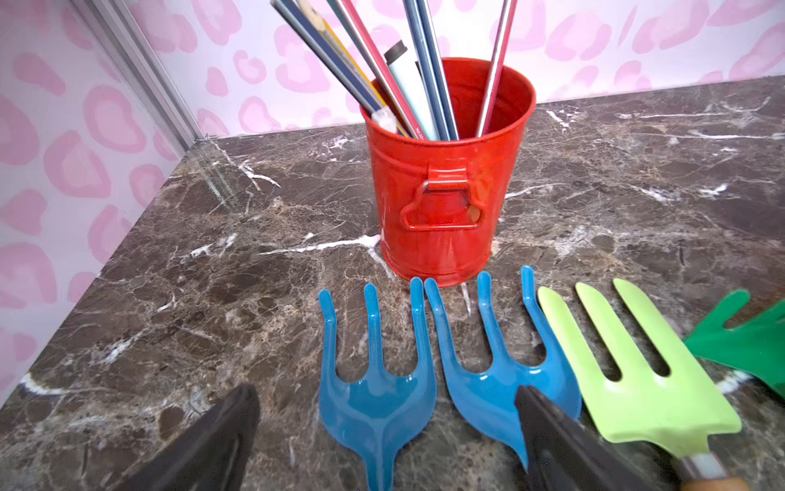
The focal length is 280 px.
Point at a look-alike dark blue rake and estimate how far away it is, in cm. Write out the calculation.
Location: (377, 411)
Edges: (319, 395), (435, 380)
Span in pixels = √((435 − 319)² + (395 − 380)²) = 117 px
Real span ≈ 7.1 cm
Depth = focal length × real span ÷ span in pixels = 280 × 7.1 ÷ 117 = 17.0 cm
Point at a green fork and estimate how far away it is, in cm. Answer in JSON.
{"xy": [669, 411], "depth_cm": 14.6}
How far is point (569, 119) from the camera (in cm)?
33.7
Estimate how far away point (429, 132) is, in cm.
15.1
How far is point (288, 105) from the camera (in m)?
0.380
